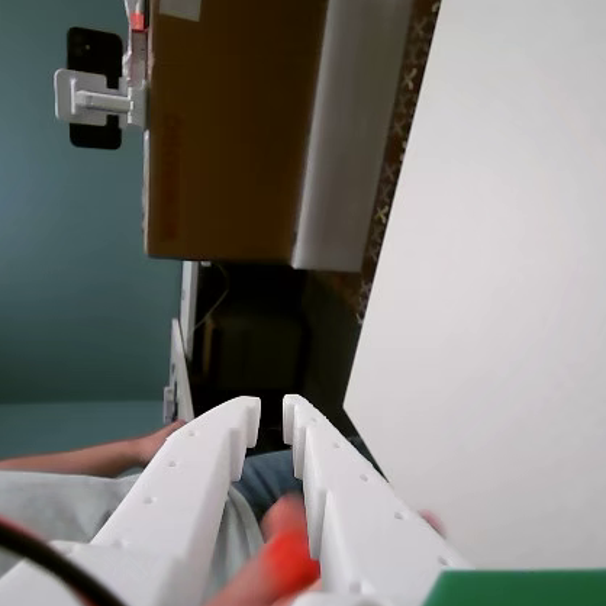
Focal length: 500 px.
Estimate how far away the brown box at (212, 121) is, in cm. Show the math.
Actual size ≈ 25.3 cm
Edge pixels: (149, 120), (308, 124)
Size in pixels = √((308 - 149)² + (124 - 120)²) = 159 px
Distance from the camera = focal length × actual size / size in pixels = 500 × 25.3 / 159 = 79.6 cm
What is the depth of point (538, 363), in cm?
29.5
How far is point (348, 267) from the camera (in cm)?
94.8
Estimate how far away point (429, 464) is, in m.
0.408
